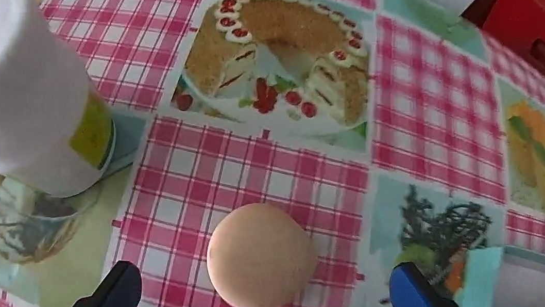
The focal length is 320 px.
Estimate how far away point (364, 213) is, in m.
0.166
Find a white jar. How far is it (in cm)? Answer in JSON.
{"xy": [34, 93], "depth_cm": 7.5}
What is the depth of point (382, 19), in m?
0.206
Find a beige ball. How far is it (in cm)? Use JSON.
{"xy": [260, 254], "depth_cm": 13.7}
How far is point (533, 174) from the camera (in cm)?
19.9
